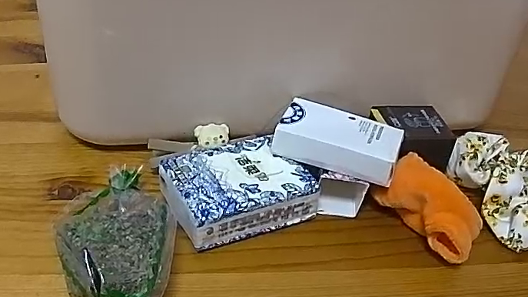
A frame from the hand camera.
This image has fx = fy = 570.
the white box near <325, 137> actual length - 6 centimeters
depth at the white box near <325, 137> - 26 centimeters
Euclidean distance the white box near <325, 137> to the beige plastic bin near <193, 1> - 9 centimeters
